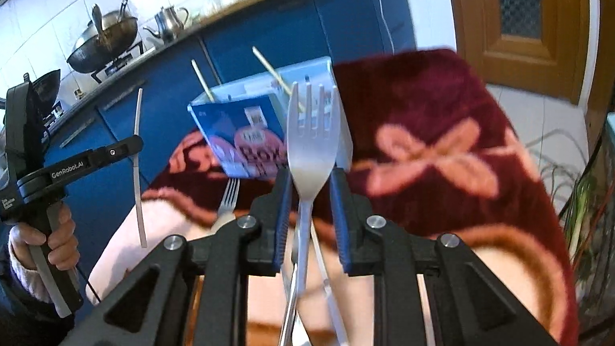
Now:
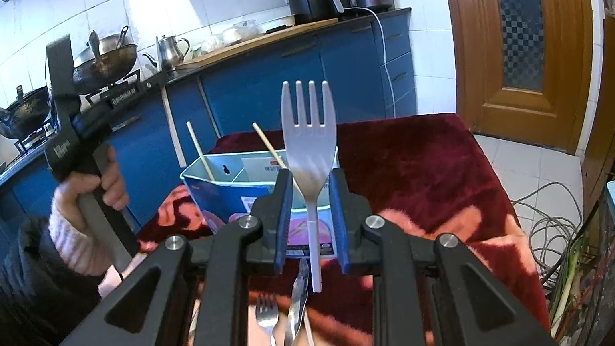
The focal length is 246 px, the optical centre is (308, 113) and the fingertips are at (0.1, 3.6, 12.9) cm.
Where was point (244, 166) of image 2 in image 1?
[247, 92]
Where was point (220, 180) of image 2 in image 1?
[225, 101]
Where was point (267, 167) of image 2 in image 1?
[268, 86]
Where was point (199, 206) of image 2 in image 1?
[207, 138]
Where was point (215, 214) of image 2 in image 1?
[222, 138]
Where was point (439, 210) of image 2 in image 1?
[437, 123]
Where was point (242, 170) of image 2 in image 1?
[245, 94]
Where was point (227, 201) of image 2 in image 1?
[232, 119]
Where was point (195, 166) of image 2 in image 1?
[202, 100]
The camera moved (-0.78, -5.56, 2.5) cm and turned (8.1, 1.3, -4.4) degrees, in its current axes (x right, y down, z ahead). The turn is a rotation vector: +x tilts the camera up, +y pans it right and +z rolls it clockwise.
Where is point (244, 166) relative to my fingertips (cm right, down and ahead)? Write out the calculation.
Same point in image 1: (247, 92)
Lens distortion: too large to triangulate
Depth by eye ≈ 30.1 cm
Right of the camera ≈ -8.2 cm
Down from the camera ≈ 6.8 cm
Offset = (right, down, depth) − fingertips = (-8.2, 6.8, 30.1) − (0.1, 3.6, 12.9) = (-8.3, 3.2, 17.2) cm
Would the fingertips close on that exact spot? no
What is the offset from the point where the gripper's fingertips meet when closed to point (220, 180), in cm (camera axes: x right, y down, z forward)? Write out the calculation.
Same point in image 1: (225, 101)
Lens distortion: too large to triangulate
Depth by eye ≈ 32.1 cm
Right of the camera ≈ -12.4 cm
Down from the camera ≈ 9.5 cm
Offset = (right, down, depth) − fingertips = (-12.4, 9.5, 32.1) − (0.1, 3.6, 12.9) = (-12.5, 5.9, 19.2) cm
Would the fingertips close on that exact spot? no
